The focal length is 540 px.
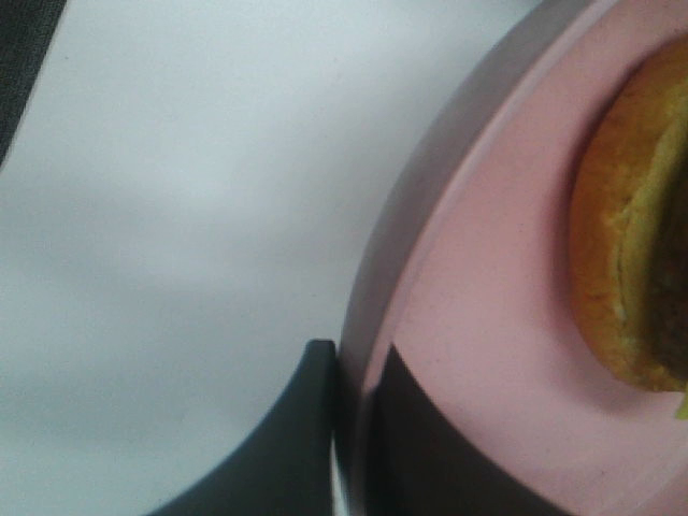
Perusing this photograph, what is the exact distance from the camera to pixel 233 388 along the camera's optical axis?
234mm

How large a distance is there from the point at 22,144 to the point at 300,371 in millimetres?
134

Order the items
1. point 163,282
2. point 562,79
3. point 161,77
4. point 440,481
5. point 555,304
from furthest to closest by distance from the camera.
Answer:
point 163,282
point 161,77
point 555,304
point 562,79
point 440,481

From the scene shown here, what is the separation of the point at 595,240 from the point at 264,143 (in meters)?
0.126

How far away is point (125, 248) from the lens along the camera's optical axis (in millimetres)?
198

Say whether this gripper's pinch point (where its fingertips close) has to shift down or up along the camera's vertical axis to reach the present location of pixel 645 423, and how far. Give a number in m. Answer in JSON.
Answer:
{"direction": "down", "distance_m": 0.022}

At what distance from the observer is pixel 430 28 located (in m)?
0.216

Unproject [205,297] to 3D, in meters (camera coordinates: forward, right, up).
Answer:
(0.216, -0.056, -0.024)

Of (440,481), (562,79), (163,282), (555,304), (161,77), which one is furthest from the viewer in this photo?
(163,282)

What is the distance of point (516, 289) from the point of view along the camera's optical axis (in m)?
0.125

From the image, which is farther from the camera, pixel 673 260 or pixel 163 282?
pixel 163 282

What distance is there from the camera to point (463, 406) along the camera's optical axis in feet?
0.418

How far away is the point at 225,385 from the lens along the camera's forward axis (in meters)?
0.231

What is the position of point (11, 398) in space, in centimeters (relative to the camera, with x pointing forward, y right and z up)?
(19.6, -12.1, -5.8)

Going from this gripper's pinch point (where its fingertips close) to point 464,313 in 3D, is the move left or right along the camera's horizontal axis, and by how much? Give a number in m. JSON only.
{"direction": "right", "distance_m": 0.026}

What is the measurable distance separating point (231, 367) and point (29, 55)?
0.450 ft

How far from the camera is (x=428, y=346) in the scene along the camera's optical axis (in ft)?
0.382

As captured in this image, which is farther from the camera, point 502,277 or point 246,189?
point 246,189

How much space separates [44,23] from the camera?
0.545 ft

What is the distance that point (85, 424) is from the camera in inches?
8.32

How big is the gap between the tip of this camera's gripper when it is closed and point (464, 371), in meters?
0.028

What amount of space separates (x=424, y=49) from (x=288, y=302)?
11.9 cm

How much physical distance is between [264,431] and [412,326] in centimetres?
4.3

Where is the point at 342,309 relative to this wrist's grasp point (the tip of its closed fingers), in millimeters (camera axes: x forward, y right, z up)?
(122, -1, -1)

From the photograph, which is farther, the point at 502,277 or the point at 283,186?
the point at 283,186

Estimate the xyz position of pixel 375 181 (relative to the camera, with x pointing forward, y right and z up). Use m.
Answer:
(0.228, 0.013, 0.024)

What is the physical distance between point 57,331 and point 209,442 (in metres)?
0.082
